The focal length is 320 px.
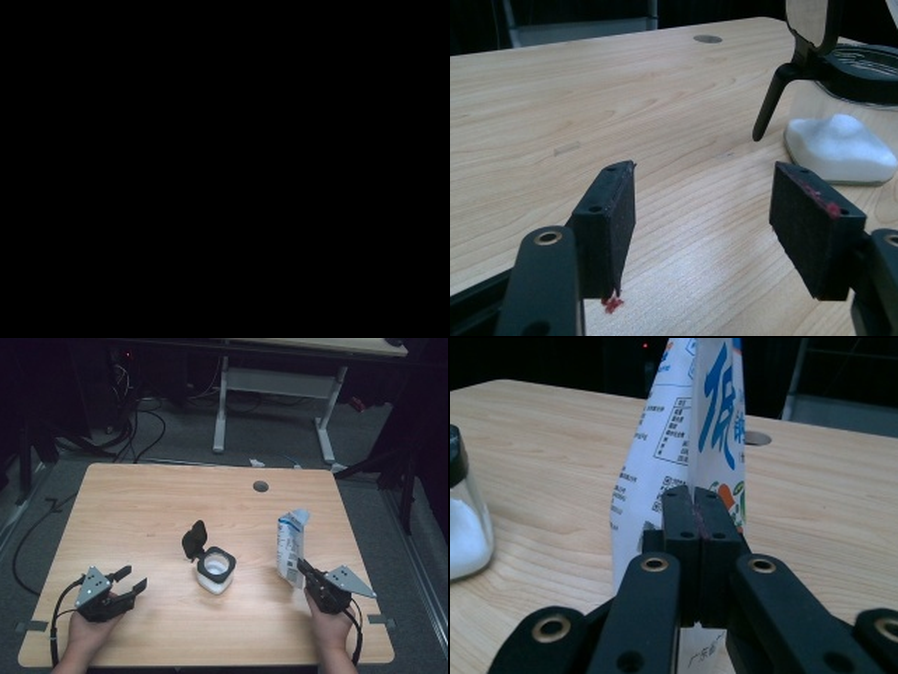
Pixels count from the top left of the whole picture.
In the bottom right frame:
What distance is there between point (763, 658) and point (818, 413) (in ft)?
5.31

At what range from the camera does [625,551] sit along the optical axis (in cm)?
15.1

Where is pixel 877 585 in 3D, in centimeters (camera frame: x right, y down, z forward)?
(13.3, 5.2, 21.6)

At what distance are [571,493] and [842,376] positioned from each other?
56.78 inches

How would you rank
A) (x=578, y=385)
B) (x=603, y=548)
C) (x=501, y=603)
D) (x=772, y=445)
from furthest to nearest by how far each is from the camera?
(x=578, y=385), (x=772, y=445), (x=603, y=548), (x=501, y=603)

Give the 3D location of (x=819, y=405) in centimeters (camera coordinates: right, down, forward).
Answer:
(65.2, -45.1, 146.2)

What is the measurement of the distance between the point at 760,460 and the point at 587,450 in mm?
199

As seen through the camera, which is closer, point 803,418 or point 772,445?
point 772,445

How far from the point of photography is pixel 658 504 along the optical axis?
13.4 centimetres

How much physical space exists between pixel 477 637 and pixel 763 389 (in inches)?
61.76

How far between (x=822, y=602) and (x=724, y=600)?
0.487ft

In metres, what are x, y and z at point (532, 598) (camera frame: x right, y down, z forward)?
(-0.087, 0.057, 0.196)

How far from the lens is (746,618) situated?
7.0 centimetres

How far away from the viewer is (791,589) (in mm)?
65

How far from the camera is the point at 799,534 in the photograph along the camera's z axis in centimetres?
25.7

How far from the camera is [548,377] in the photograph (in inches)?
54.64

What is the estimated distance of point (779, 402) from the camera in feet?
4.98

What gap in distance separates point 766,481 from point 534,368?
1354mm

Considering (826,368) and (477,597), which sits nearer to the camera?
(477,597)

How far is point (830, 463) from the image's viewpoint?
1.191 ft

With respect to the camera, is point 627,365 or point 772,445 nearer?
point 772,445

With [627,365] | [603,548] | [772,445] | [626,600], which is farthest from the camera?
[627,365]

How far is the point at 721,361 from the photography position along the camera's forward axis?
0.380 feet
